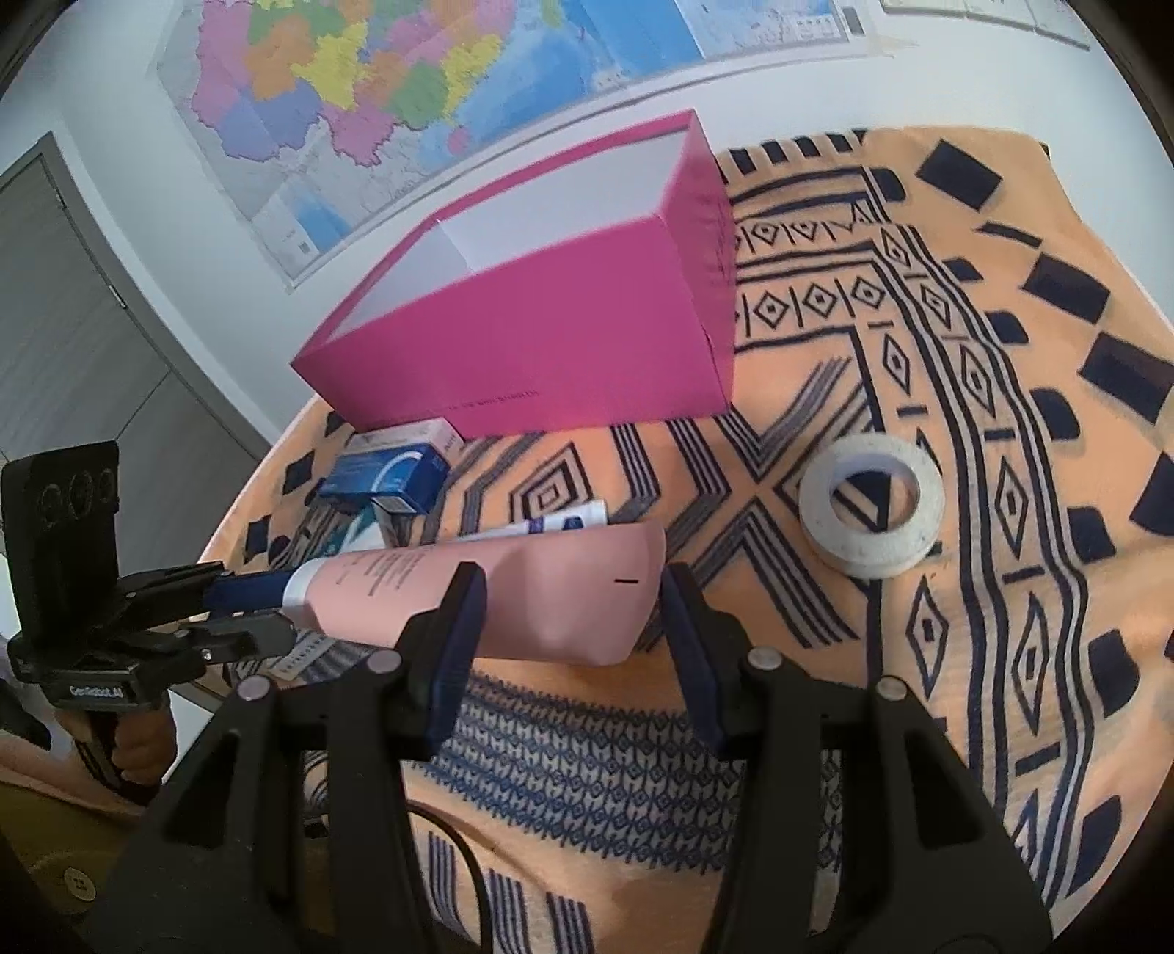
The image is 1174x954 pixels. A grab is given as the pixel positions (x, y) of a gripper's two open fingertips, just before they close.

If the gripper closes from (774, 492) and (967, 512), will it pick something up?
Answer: Yes

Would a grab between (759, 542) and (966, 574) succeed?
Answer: No

